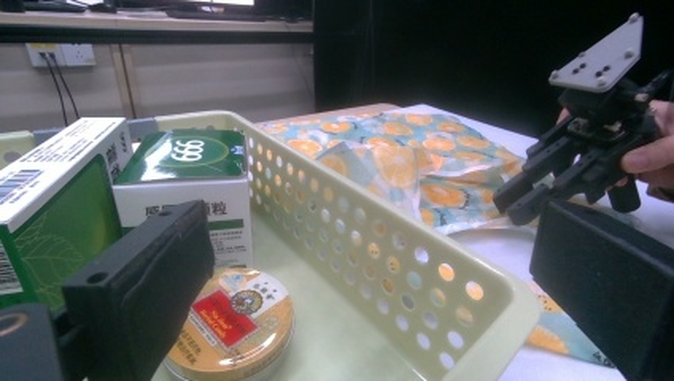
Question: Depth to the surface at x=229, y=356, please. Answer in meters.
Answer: 0.165 m

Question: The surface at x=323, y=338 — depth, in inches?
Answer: 8.0 in

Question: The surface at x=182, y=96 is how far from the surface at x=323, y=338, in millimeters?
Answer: 1497 mm

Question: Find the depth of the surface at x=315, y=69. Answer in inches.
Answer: 55.5 in

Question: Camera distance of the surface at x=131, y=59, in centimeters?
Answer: 129.3 cm

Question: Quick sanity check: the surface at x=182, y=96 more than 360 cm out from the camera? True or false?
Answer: false

